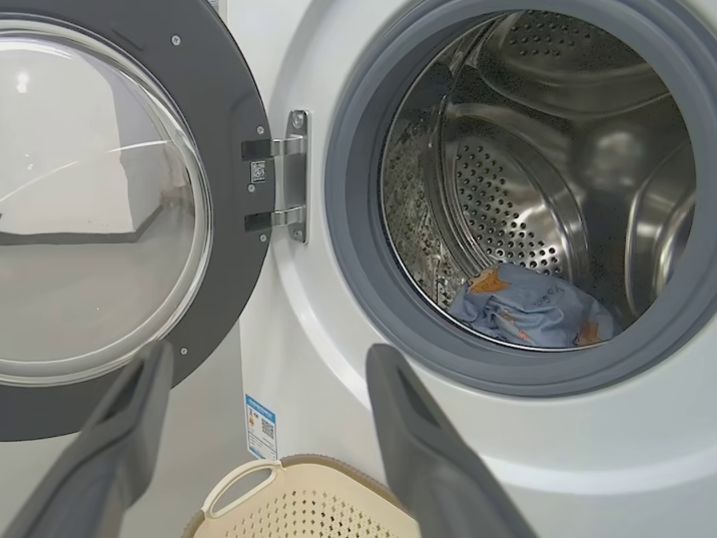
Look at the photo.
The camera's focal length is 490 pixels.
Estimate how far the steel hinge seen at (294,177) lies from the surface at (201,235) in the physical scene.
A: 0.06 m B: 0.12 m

B: 0.12 m

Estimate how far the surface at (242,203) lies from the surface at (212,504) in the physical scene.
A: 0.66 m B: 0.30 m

B: 0.30 m

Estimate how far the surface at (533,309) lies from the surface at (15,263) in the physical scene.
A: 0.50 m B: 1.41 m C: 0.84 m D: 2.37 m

A: 0.50 m

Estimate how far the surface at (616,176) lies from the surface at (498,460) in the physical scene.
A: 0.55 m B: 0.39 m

B: 0.39 m

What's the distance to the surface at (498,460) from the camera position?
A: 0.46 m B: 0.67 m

A: 0.46 m

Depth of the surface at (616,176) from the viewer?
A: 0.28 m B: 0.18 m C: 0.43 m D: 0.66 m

D: 0.66 m

